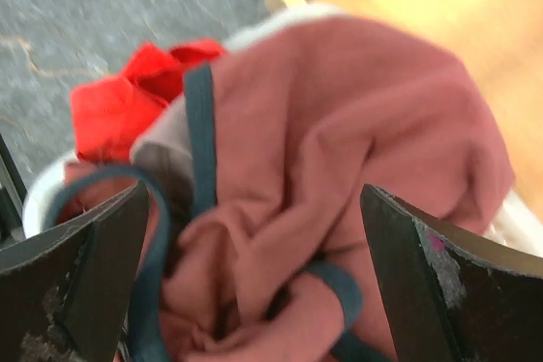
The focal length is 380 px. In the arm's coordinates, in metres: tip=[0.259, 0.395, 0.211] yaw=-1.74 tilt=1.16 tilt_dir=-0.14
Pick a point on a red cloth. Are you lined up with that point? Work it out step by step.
Red cloth: pixel (113, 108)
Going straight down, the gripper lands at: (260, 207)
Offset right in the picture ≈ -0.091 m
Offset up in the picture ≈ 0.066 m
Picture right, in the arm's axes = (cos(yaw), sin(yaw)) = (cos(-1.74), sin(-1.74)) = (-0.168, -0.986)
Picture up, in the arm's axes = (-sin(yaw), cos(yaw)) = (0.986, -0.168)
Move = offset right × picture right + offset up × picture up = -0.091 × (-0.168, -0.986) + 0.066 × (0.986, -0.168) = (0.080, 0.079) m
New position = tip + move = (0.259, 0.395) + (0.080, 0.079) = (0.339, 0.474) m
Distance to move = √(0.080² + 0.079²) = 0.112 m
Lined up (within 0.02 m)? 0.112 ≥ 0.02, so no
